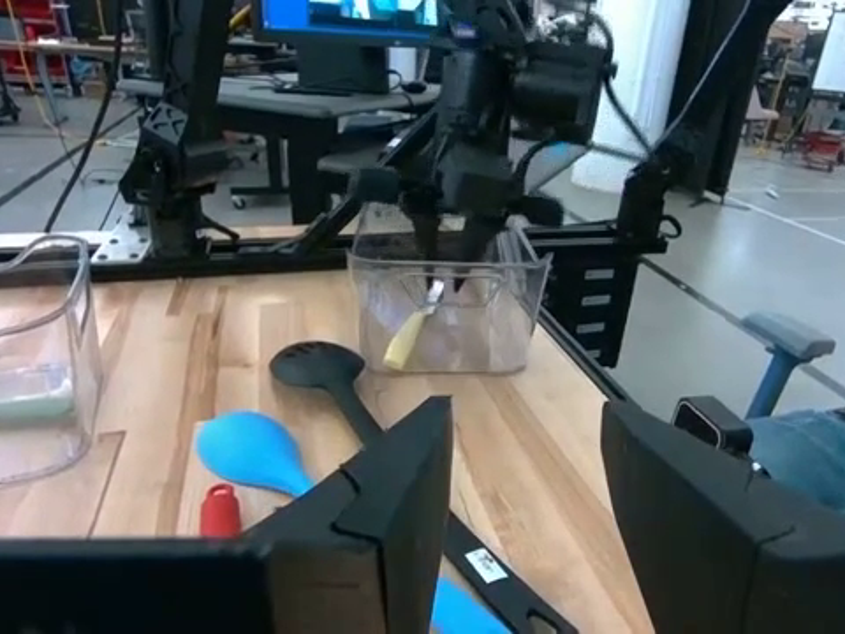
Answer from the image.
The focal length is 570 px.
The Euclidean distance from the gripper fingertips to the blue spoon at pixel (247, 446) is 13.0 in.
